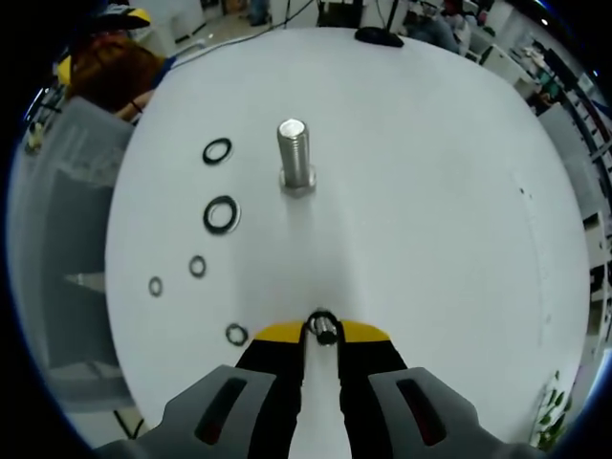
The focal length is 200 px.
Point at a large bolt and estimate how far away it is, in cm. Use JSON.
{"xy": [298, 179], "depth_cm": 14.9}
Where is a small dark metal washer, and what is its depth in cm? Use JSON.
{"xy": [224, 141], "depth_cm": 18.5}
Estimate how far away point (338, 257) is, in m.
0.154
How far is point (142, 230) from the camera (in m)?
0.158
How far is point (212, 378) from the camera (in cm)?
5.2
